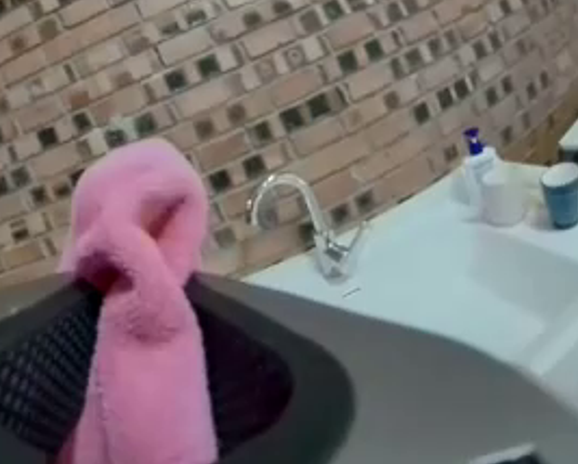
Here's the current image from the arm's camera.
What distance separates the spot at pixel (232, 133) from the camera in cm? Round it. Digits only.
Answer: 69
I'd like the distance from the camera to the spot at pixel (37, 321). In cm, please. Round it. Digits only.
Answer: 7
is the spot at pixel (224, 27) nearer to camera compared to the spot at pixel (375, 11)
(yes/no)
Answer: Yes
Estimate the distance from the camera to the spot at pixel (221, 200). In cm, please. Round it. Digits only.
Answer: 73
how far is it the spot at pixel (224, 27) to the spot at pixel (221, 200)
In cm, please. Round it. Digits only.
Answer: 39
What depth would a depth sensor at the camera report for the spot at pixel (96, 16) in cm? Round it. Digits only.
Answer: 51
